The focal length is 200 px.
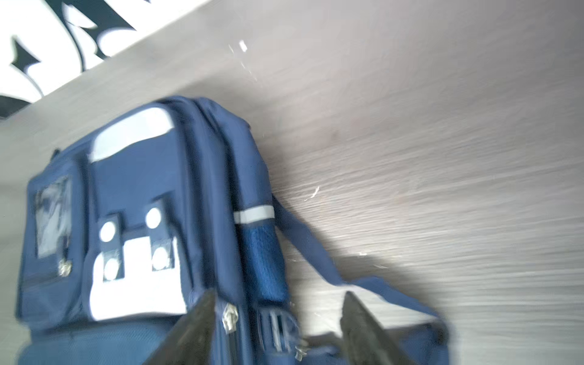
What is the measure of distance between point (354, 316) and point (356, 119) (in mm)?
185

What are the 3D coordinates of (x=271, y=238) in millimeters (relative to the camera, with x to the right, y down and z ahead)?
(-9, 47, 183)

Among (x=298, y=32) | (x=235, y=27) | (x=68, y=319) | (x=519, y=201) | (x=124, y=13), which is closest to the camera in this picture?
(x=519, y=201)

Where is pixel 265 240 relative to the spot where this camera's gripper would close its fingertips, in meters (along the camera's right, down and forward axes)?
(-0.012, -0.003, 0.086)

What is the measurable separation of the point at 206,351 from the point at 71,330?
0.212 metres

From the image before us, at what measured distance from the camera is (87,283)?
0.199 m

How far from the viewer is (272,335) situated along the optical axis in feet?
0.547

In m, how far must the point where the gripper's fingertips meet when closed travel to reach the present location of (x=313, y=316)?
0.138

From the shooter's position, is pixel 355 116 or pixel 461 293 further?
pixel 355 116

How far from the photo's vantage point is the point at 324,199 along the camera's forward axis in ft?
0.716

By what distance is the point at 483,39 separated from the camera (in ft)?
0.624

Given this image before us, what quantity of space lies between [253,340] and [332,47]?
295 millimetres

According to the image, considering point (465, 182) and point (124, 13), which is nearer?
point (465, 182)

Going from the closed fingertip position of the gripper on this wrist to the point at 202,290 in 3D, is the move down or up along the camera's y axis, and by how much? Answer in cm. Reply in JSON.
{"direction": "down", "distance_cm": 2.9}

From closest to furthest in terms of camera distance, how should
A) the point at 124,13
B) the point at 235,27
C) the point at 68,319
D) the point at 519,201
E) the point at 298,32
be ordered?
the point at 519,201 < the point at 68,319 < the point at 298,32 < the point at 235,27 < the point at 124,13

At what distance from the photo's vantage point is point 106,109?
1.312 ft

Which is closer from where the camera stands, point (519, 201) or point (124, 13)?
point (519, 201)

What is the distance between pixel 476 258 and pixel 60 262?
0.401 m

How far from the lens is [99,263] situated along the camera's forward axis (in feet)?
0.653

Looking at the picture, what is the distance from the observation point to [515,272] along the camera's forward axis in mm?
159

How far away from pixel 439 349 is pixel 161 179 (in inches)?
11.01

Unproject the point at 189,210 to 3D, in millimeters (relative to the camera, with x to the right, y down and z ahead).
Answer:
(-80, 22, 180)

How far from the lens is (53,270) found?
0.223 m

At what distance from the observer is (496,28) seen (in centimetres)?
18.8

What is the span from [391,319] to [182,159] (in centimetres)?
23.5

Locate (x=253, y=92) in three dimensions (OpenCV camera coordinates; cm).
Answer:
(-3.7, -11.3, 27.3)

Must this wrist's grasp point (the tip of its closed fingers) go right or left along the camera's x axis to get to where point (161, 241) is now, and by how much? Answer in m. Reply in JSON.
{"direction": "left", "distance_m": 0.105}
